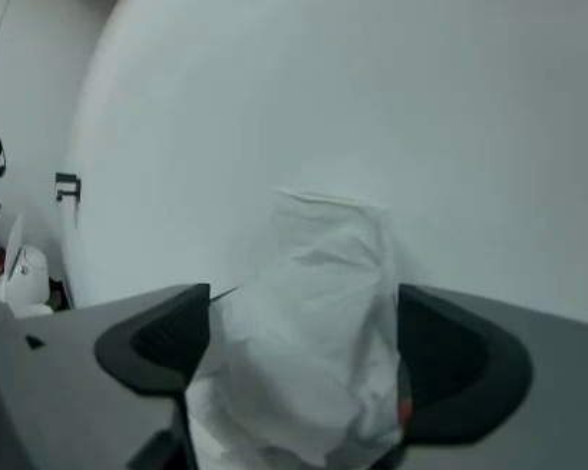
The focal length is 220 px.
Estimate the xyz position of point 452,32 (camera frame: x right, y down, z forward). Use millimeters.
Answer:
(113, -135, 86)

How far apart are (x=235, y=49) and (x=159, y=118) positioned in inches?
6.81

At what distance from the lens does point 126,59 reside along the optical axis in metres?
0.393

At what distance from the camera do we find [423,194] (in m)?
0.121

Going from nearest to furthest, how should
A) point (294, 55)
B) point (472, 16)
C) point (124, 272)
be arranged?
point (472, 16), point (294, 55), point (124, 272)

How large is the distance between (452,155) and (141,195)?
0.403m

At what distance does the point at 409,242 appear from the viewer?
0.130 m

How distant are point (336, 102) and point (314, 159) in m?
0.048

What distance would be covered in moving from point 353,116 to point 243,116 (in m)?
0.112

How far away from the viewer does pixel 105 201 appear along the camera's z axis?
1.384 ft

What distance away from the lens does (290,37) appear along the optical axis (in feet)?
0.491

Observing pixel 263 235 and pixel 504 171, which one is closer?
pixel 504 171

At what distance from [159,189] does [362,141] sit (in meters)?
0.279

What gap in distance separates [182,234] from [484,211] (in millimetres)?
289

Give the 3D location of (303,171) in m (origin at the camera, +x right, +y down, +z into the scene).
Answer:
(0.007, -0.049, 0.161)

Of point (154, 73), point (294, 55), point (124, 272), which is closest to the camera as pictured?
point (294, 55)

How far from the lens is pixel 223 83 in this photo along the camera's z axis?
199mm

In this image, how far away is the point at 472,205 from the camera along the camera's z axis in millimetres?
107

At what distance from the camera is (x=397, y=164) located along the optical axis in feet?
0.413

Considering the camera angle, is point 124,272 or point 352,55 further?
point 124,272

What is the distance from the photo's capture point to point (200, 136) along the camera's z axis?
0.733 feet

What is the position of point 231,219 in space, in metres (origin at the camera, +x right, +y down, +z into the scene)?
(-0.060, -0.013, 0.206)

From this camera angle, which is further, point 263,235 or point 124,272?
point 124,272
